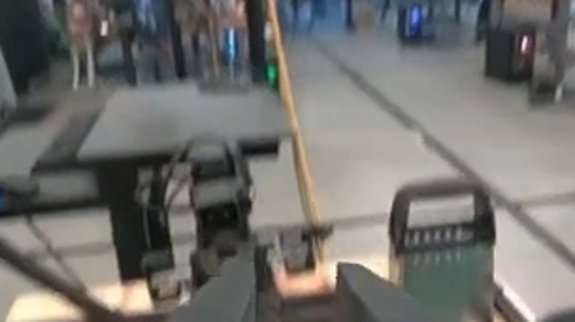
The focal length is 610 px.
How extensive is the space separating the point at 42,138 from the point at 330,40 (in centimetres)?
538.3

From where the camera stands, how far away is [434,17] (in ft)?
21.74

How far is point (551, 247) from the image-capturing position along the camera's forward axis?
2770mm

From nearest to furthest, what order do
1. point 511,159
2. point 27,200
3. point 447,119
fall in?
point 27,200 → point 511,159 → point 447,119

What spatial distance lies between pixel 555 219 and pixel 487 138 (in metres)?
1.31

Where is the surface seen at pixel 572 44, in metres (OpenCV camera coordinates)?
(2.437, -0.999, 5.455)

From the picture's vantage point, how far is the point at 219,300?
0.09 m

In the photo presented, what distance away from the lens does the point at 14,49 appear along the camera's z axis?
5.39 m

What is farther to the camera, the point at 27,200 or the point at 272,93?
the point at 272,93

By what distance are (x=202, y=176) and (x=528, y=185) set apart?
311.3cm

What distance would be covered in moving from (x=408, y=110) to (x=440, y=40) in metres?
2.04

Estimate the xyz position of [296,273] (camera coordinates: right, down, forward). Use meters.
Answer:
(0.010, 0.127, 0.686)

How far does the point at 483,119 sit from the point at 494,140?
0.47 meters

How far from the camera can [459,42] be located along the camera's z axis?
22.641 ft

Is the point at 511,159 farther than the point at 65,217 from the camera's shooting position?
Yes

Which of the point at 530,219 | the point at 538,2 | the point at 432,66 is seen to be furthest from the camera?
the point at 432,66

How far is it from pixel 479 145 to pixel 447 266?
3.57m

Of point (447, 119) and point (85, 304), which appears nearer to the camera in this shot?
point (85, 304)

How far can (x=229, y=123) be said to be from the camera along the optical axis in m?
1.35

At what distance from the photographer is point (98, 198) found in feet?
4.12

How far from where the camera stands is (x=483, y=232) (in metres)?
0.70

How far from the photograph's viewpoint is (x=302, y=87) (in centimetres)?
603.6

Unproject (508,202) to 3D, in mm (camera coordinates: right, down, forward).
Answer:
(1140, 219, 3251)
